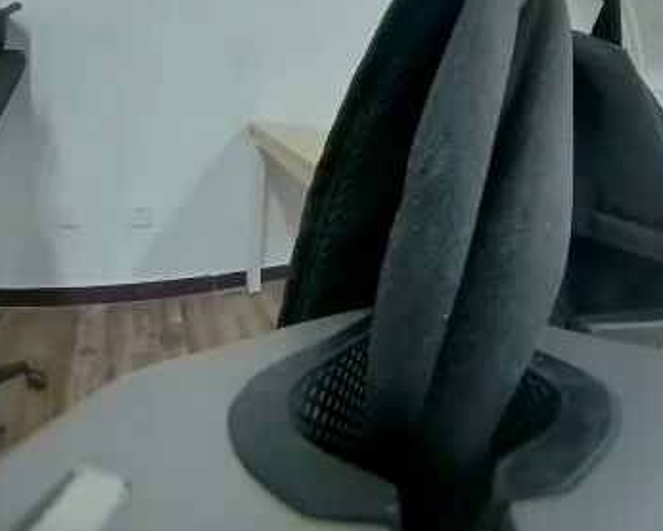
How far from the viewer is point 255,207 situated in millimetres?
1191

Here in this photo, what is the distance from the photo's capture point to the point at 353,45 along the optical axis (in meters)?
0.984

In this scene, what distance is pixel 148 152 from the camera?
92.5 centimetres

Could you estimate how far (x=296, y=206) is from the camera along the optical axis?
1271 millimetres

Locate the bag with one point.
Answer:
[468, 225]

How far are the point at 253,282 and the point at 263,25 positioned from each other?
3.457ft

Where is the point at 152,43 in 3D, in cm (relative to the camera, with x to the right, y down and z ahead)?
(-62.8, -63.8, 71.7)

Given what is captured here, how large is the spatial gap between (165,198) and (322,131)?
66.5 cm

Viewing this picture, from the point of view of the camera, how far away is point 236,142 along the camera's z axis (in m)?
1.039

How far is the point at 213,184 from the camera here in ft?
3.593

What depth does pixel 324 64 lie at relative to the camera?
991mm

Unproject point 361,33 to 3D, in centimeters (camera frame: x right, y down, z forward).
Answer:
(7.7, -96.6, 96.3)

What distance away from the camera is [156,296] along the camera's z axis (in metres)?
1.225

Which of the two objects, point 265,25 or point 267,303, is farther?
point 267,303

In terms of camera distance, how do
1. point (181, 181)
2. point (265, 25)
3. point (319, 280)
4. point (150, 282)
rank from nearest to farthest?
point (319, 280)
point (265, 25)
point (181, 181)
point (150, 282)

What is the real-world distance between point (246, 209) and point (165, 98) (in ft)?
1.710

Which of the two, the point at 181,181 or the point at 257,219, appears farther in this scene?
the point at 257,219

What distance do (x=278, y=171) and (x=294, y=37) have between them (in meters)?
0.535
